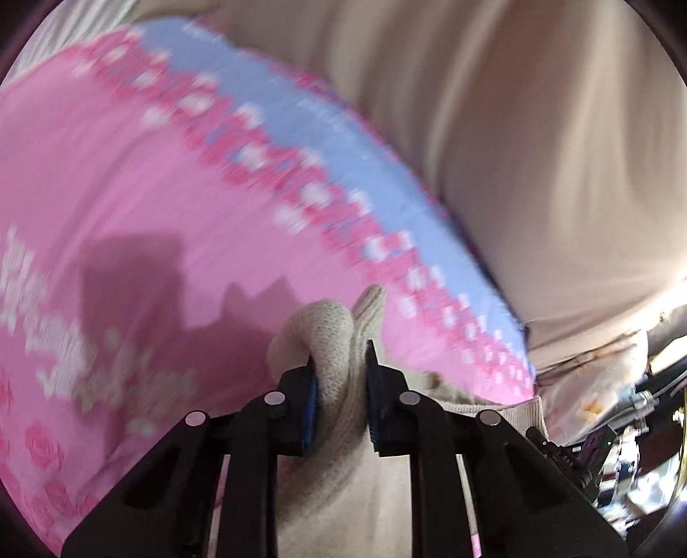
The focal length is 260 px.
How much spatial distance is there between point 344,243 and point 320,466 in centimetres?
24.6

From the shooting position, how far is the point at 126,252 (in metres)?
0.141

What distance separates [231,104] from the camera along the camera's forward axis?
24.9cm

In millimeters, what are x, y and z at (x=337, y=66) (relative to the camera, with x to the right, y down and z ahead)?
(-9, -408, 379)

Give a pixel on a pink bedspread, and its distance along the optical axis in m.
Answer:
[129, 172], 0.152 m

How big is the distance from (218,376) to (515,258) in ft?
2.038

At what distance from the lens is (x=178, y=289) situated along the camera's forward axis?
163 millimetres

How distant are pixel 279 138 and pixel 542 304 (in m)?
0.737

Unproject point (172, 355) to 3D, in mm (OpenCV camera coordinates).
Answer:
(-115, 51, 146)

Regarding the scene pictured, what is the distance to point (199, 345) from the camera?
0.161 m

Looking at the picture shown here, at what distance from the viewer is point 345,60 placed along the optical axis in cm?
36.4

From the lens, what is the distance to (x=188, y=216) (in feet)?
0.602

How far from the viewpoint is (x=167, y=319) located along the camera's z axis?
0.496ft

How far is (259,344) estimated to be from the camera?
0.634ft

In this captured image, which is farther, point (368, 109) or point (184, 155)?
point (368, 109)

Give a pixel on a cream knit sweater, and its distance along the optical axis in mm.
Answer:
[331,331], 113 mm

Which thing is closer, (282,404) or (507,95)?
(282,404)

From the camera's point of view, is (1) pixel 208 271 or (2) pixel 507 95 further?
(2) pixel 507 95

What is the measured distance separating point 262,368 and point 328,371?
0.363 feet
